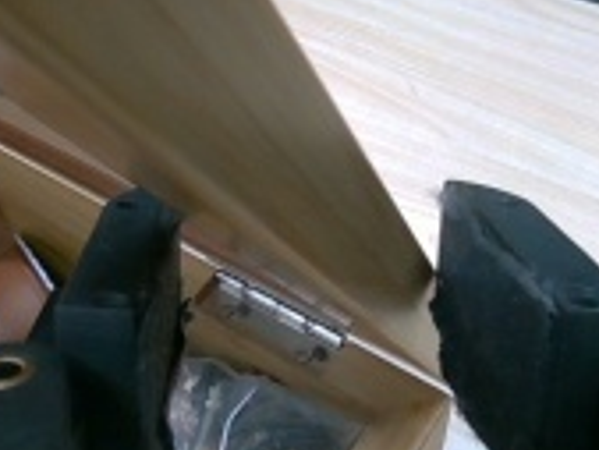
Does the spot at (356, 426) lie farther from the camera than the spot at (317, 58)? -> nope
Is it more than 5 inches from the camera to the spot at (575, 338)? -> nope
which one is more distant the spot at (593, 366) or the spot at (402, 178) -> Between the spot at (593, 366) and the spot at (402, 178), the object deeper in the scene is the spot at (402, 178).
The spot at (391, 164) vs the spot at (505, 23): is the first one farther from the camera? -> nope
